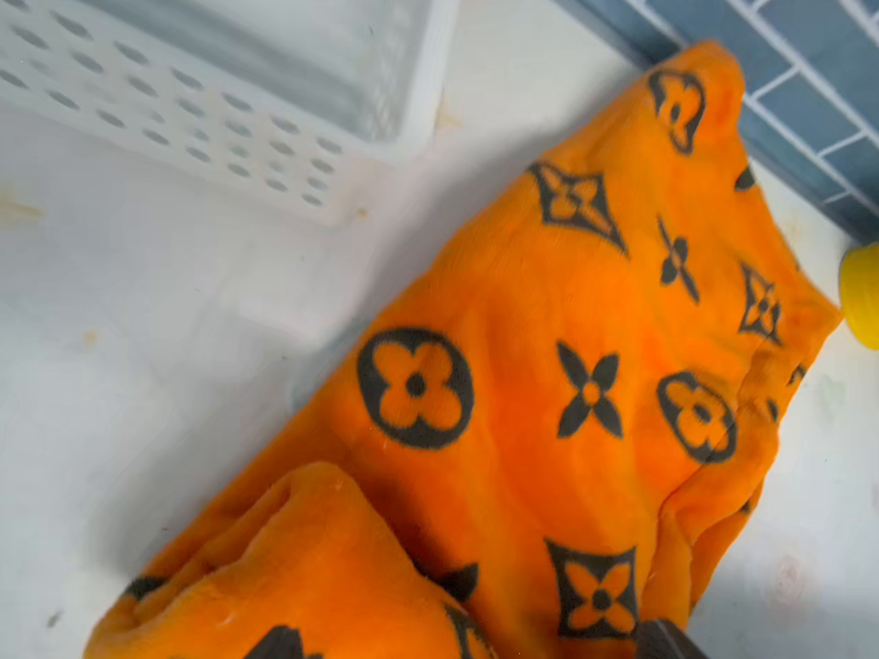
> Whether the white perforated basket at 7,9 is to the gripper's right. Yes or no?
no
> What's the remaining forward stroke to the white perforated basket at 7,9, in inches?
3.7
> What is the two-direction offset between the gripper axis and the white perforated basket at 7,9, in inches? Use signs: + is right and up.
[-5.1, 4.3]
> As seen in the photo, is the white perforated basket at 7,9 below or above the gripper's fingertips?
above
